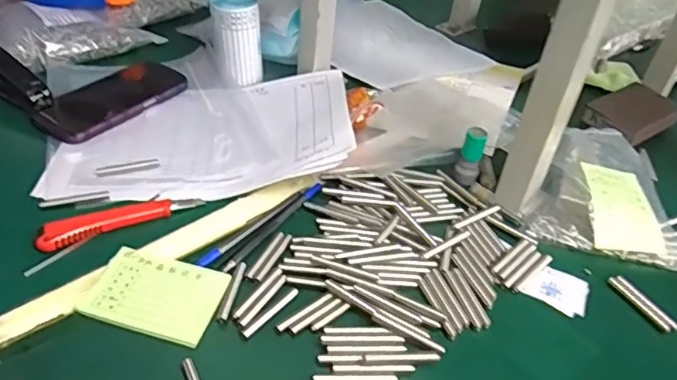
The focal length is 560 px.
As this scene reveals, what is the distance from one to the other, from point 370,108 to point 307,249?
19.7cm

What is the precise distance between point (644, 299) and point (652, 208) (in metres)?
0.121

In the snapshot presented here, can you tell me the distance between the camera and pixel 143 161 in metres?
0.565

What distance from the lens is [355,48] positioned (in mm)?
793

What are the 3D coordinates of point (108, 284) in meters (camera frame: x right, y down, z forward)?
(-0.180, 0.074, 0.435)

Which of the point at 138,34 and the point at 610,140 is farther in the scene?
the point at 138,34

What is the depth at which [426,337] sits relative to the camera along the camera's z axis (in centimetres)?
42.0

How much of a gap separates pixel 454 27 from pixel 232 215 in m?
0.559

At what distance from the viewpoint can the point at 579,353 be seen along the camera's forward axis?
0.432 metres

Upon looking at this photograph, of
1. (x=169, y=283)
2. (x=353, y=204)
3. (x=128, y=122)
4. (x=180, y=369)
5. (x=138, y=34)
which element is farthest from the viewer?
(x=138, y=34)

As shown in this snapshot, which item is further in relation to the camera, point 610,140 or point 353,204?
point 610,140

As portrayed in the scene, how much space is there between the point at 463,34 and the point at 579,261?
497mm

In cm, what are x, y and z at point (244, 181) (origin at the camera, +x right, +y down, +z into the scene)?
(-9.1, -0.8, 53.9)

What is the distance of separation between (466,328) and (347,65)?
418 millimetres

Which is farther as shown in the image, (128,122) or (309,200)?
(128,122)

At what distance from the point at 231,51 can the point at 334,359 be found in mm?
417

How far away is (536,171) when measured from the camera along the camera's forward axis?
0.517 metres

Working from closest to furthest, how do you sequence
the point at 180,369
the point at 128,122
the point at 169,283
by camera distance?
the point at 180,369
the point at 169,283
the point at 128,122

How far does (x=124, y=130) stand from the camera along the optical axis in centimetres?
61.2

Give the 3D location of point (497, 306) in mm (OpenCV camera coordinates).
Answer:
(130, 95, 456)

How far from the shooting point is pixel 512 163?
1.701ft

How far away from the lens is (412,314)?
0.438 m

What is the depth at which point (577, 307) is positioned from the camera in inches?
18.32
